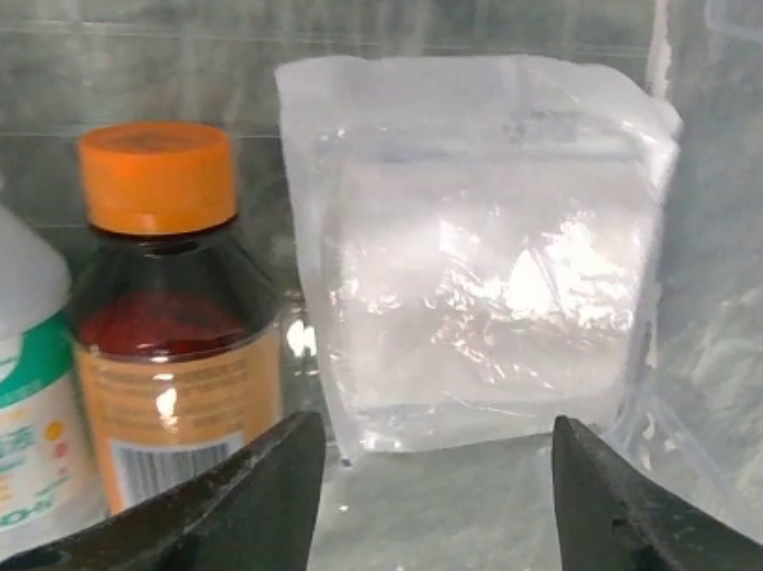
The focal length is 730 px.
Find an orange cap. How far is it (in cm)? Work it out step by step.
Location: (157, 177)
Edge pixels: (84, 183), (234, 173)
Apparent span = sqrt((234 - 84)^2 + (183 - 173)^2) = 150 px
Physical span: about 2.8 cm
Depth = focal length * physical span / apparent span = 730 * 2.8 / 150 = 13.6 cm
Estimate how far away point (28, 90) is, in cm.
15.8
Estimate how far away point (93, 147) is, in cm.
13.8
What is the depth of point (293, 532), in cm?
11.7
